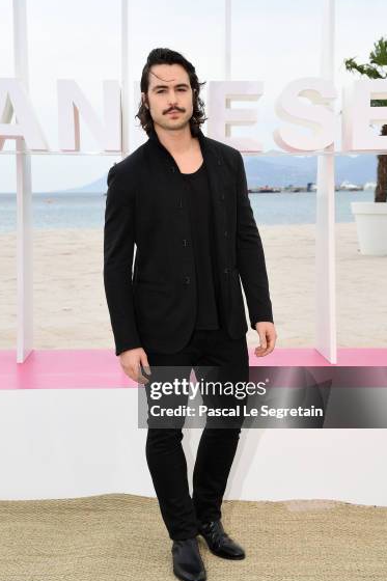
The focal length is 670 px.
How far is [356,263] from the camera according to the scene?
958 centimetres

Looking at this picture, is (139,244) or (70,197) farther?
(70,197)

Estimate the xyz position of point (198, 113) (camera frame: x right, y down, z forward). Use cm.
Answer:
(2, -55, 205)

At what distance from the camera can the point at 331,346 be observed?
302 cm

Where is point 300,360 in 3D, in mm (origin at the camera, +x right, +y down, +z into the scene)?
(486, 319, 3032)

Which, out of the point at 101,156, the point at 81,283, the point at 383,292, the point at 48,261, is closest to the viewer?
the point at 101,156

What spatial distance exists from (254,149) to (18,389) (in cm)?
139

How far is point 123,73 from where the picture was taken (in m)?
3.00

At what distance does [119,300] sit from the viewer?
189 cm

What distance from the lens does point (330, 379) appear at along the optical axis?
281 cm

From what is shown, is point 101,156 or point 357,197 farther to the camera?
point 357,197

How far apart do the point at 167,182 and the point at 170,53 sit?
38 cm

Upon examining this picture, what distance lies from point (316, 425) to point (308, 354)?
24.7 inches

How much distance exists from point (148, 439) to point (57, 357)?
127cm

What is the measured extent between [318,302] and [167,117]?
162 centimetres

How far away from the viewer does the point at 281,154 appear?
2872 millimetres

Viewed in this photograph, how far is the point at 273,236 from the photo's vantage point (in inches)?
635

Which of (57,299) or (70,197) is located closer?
(57,299)

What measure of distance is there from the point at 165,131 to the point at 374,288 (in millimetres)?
5975

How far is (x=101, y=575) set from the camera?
2.03 meters

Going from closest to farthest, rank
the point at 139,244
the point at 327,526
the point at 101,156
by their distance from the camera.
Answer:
the point at 139,244, the point at 327,526, the point at 101,156

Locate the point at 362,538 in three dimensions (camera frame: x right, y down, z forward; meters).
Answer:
(0.58, 0.86, 2.30)

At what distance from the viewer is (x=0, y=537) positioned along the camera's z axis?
2.29 m
